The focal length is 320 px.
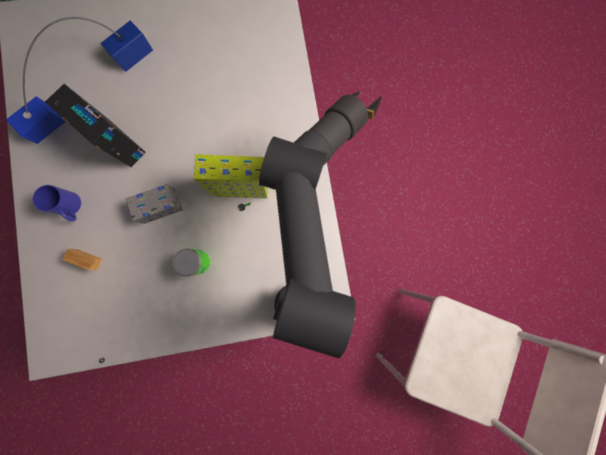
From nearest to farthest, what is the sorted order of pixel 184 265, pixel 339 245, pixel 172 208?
pixel 184 265, pixel 172 208, pixel 339 245

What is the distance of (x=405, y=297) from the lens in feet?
5.973

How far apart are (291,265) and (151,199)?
0.592m

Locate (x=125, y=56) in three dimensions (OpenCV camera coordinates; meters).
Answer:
(-0.529, -0.509, 0.944)

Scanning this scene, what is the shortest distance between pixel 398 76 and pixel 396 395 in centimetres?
187.3

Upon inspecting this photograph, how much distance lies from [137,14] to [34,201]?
65.8 cm

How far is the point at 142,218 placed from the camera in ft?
2.904

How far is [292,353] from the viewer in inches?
69.05

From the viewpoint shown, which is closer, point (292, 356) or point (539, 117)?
point (292, 356)

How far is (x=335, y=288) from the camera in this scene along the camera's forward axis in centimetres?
95.9

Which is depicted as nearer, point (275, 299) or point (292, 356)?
point (275, 299)

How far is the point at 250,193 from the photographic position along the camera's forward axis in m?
0.910

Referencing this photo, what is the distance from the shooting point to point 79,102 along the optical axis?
2.539 ft

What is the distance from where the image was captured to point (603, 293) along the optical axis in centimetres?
189.0

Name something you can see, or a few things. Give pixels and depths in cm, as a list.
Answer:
- box [229, 175]: 75.8 cm
- can [191, 262]: 83.5 cm

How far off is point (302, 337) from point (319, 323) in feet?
0.097

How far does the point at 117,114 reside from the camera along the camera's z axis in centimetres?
97.6

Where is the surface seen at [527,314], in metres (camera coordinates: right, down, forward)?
(1.311, 0.506, 1.851)
